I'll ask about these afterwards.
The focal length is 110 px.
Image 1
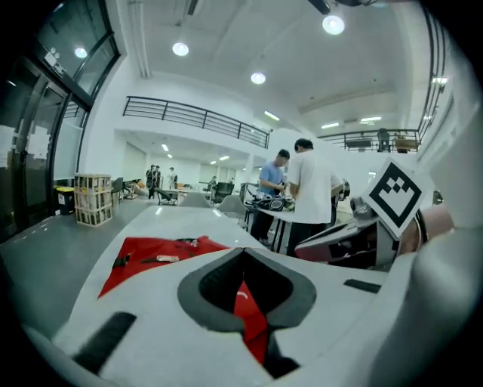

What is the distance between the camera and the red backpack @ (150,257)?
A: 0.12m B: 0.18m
B

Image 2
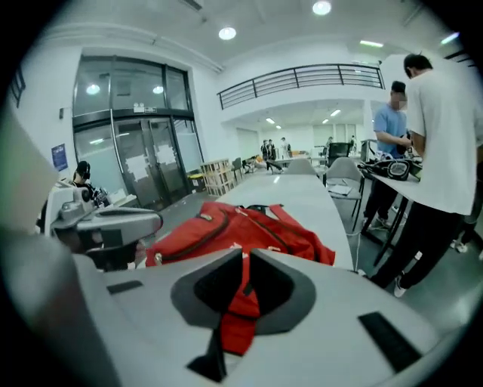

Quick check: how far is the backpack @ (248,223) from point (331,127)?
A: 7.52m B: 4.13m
A

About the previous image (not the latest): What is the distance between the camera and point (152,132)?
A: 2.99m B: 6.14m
A

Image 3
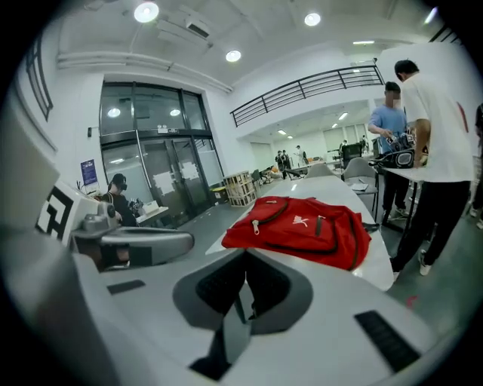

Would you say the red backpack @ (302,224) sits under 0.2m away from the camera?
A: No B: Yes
A

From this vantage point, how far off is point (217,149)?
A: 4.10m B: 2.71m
A

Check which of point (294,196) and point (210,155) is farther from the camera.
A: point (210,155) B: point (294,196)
A

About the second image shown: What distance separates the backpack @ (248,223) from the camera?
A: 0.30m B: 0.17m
A

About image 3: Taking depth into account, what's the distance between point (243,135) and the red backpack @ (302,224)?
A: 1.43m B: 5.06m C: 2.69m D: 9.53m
B

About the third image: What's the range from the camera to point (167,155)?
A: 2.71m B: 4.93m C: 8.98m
A

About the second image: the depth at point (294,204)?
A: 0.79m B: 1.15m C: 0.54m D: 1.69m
C

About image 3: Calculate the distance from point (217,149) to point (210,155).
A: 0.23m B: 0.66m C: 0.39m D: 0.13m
C

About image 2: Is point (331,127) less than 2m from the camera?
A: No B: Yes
A

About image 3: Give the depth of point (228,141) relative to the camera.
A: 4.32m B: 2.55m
A

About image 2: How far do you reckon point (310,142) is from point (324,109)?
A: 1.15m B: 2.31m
B

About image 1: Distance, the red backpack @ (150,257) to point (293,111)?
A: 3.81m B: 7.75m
B

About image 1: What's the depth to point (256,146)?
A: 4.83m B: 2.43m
A

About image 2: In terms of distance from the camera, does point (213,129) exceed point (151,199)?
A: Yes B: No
A

